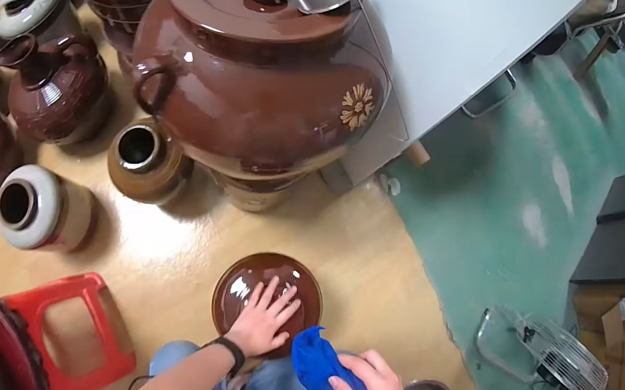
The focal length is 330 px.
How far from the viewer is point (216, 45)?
0.351 metres

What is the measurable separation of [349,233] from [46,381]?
2.935 feet

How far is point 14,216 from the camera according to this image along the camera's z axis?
52.3cm

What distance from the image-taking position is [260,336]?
0.505 m

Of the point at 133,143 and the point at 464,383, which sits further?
the point at 464,383

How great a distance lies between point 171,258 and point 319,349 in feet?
2.238

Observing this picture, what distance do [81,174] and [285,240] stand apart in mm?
695

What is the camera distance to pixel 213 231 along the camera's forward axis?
914 mm

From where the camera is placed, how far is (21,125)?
627 millimetres

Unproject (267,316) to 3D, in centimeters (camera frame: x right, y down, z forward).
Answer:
(-7.3, 20.9, 53.4)

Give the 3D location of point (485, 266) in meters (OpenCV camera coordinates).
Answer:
(0.631, 0.235, 1.036)

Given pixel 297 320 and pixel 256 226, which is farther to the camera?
pixel 256 226

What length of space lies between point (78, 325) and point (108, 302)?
129 millimetres

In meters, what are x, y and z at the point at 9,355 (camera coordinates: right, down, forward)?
(-0.521, 0.288, 0.339)

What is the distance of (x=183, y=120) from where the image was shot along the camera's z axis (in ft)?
1.346

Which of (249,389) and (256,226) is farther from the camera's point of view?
(256,226)

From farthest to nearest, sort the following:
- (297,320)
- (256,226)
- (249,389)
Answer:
(256,226) → (249,389) → (297,320)

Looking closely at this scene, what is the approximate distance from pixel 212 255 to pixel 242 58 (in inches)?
26.33

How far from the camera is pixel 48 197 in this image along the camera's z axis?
1.954ft

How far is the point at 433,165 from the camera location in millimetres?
1015

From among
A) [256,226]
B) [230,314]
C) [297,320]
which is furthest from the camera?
[256,226]

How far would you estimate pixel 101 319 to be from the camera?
709mm

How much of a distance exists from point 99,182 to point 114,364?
56.6cm
